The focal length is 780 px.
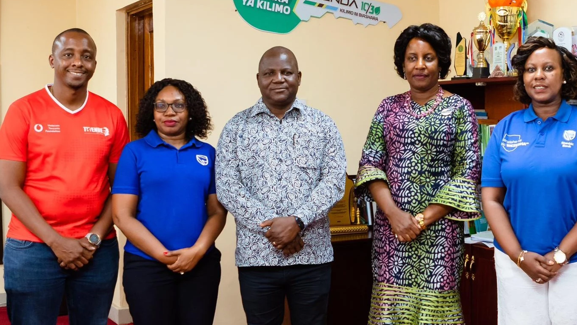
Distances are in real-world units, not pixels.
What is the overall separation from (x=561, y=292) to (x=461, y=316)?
0.47 metres

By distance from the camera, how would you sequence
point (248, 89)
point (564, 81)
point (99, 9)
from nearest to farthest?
point (564, 81) → point (248, 89) → point (99, 9)

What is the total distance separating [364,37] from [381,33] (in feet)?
0.47

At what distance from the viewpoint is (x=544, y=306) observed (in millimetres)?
2814

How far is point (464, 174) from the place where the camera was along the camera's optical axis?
302cm

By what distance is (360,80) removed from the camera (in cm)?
525

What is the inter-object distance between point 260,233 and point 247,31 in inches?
86.4

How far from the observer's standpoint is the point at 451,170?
10.1 ft

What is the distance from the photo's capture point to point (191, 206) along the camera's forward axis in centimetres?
303

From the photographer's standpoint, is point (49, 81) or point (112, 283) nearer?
point (112, 283)

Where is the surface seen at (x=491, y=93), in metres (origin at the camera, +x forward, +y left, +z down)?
(4.78, -1.27, -0.44)

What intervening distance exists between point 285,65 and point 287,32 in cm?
199

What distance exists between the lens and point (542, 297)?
281 cm

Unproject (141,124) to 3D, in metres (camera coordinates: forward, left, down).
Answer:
(3.14, 0.57, -0.15)

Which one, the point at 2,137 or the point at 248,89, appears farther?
the point at 248,89

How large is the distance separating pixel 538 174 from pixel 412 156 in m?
0.50

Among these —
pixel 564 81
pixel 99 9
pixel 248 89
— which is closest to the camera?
pixel 564 81

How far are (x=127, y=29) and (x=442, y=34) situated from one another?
2991mm

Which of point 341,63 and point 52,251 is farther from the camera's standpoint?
point 341,63

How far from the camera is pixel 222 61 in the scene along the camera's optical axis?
4.83m

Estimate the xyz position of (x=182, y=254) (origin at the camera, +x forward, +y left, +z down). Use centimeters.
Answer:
(297, 39, 35)

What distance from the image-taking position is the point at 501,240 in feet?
9.37

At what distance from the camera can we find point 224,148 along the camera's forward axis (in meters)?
3.10
